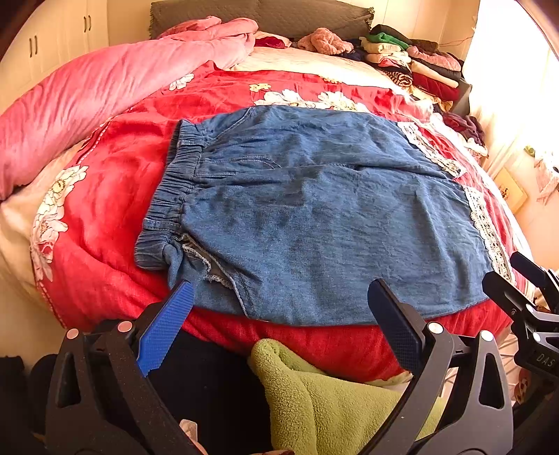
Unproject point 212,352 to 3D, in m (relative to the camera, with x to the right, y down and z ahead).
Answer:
(-0.056, 0.110, 0.153)

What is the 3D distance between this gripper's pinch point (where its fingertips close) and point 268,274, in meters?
0.038

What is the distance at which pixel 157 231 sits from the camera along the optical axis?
0.543 ft

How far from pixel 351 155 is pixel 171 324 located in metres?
0.266

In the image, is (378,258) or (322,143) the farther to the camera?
(322,143)

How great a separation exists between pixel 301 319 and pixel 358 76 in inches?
44.39

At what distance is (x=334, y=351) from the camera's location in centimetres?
16.6

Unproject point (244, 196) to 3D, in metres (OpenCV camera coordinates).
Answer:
(-0.034, -0.026, 0.207)

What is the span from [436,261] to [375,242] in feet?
0.281

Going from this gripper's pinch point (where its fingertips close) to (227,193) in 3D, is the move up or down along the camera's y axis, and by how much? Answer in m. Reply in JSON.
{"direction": "up", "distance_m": 0.064}

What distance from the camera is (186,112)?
330 mm

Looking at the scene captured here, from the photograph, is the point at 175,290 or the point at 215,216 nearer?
the point at 175,290

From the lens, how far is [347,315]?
0.540 feet

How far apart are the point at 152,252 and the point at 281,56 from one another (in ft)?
4.040

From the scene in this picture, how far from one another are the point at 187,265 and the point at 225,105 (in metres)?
0.313

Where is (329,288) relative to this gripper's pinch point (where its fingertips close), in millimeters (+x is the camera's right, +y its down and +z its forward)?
(44, 22, 45)

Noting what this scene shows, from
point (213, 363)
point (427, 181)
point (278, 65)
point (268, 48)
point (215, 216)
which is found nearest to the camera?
point (213, 363)

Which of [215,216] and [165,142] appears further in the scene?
[165,142]

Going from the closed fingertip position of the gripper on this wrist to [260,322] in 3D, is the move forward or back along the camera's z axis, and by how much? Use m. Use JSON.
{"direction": "forward", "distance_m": 0.035}

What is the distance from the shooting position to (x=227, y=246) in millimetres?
167

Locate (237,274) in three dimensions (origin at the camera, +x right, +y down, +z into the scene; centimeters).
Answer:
(-3.2, 3.9, 15.8)

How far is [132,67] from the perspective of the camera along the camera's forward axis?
32.4 centimetres

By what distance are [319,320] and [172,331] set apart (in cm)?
11.9

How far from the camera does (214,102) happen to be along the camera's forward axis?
0.342 m

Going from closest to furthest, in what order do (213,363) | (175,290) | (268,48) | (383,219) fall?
(175,290) < (213,363) < (383,219) < (268,48)

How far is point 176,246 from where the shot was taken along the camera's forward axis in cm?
16.3

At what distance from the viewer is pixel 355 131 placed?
0.338 metres
